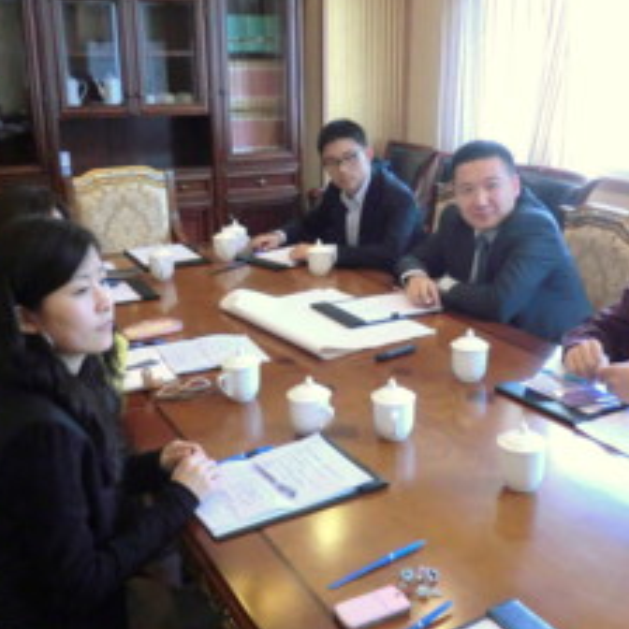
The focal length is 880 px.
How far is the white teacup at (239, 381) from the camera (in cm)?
182.3
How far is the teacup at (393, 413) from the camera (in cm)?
170.5
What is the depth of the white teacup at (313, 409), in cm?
167.1
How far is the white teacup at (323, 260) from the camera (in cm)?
297.2
